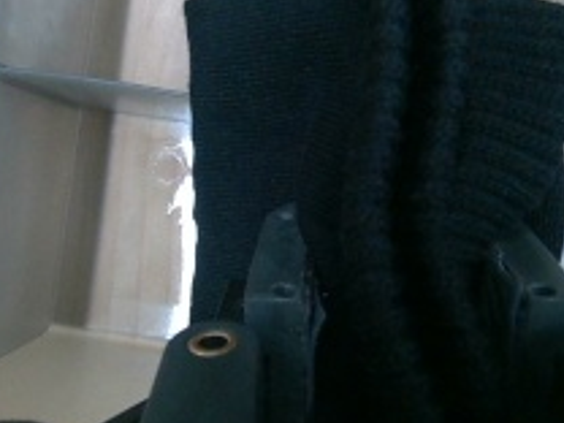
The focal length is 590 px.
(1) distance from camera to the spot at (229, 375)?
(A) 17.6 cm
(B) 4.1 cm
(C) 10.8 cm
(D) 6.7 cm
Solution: (D)
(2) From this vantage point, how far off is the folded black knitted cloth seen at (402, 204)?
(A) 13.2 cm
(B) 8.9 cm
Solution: (B)
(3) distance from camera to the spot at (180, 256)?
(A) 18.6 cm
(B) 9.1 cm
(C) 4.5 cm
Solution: (A)
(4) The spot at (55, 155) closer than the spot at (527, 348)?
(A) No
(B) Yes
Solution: (A)
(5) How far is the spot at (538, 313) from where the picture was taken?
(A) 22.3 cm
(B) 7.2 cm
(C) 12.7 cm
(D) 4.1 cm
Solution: (B)
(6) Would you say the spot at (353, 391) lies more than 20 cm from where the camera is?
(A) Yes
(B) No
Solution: (B)
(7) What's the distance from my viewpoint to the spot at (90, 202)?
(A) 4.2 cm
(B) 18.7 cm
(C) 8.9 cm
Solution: (B)
